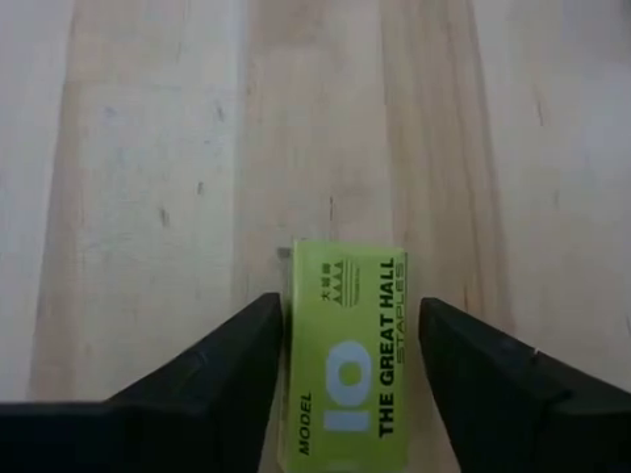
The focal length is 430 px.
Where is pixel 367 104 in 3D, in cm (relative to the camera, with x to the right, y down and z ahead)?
(1.8, -4.6, 14.9)

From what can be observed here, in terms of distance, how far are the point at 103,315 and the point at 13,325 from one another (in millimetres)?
23

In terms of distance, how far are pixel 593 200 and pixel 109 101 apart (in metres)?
0.168

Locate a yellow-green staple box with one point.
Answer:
(346, 348)

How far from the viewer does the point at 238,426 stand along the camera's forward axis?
0.233 feet

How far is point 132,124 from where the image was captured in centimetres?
13.1

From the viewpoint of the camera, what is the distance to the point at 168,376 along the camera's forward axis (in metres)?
0.065

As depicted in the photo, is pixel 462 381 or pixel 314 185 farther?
pixel 314 185

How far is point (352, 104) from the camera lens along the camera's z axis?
0.147 metres

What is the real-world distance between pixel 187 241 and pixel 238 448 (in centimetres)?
7.2

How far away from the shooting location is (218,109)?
0.452ft

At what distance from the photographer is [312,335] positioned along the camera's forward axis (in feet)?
0.328

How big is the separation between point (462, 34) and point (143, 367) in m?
0.160

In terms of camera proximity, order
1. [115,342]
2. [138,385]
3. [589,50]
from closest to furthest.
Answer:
[138,385]
[115,342]
[589,50]

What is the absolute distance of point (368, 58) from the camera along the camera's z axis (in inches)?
5.98

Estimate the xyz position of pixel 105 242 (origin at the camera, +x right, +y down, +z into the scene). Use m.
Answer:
(-0.062, 0.002, 0.124)

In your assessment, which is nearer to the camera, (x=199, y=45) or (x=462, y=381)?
(x=462, y=381)

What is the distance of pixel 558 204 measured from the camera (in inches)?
5.95
